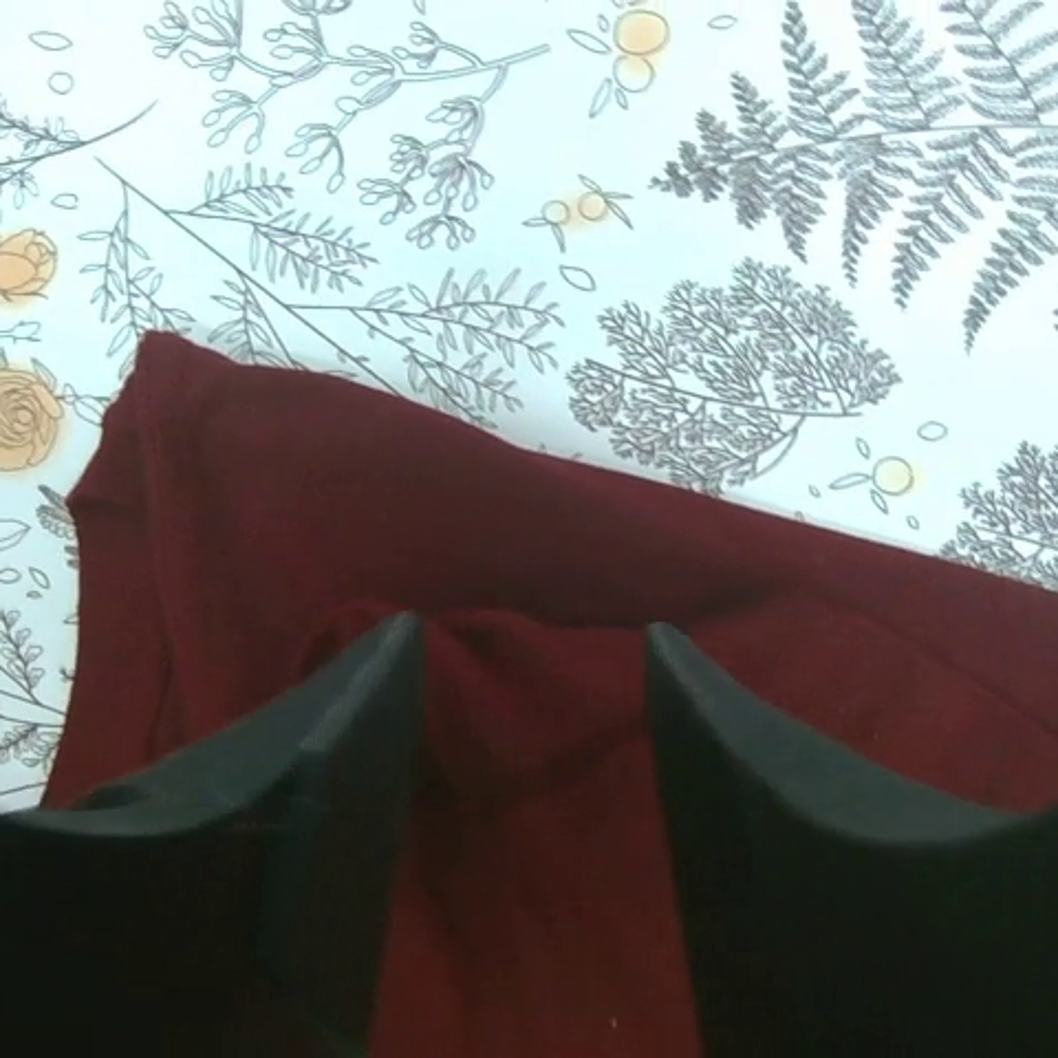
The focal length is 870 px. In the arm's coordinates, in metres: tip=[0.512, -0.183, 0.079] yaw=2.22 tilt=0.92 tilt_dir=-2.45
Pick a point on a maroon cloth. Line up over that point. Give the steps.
Maroon cloth: pixel (265, 512)
Where the gripper would land: (540, 623)
Error right in the image ≈ -0.065 m
Error up in the image ≈ 0.025 m
Image right, in the arm's axes = (cos(yaw), sin(yaw)) = (cos(2.22), sin(2.22)) = (-0.605, 0.797)
Image up, in the arm's axes = (-sin(yaw), cos(yaw)) = (-0.797, -0.605)
Move = error right × image right + error up × image up = -0.065 × (-0.605, 0.797) + 0.025 × (-0.797, -0.605) = (0.019, -0.067) m
Goal = tip + move = (0.512, -0.183) + (0.019, -0.067) = (0.531, -0.250) m
Distance to move = √(0.019² + (-0.067)²) = 0.070 m
Already lined up (within 0.02 m)? 0.070 ≥ 0.02, so no
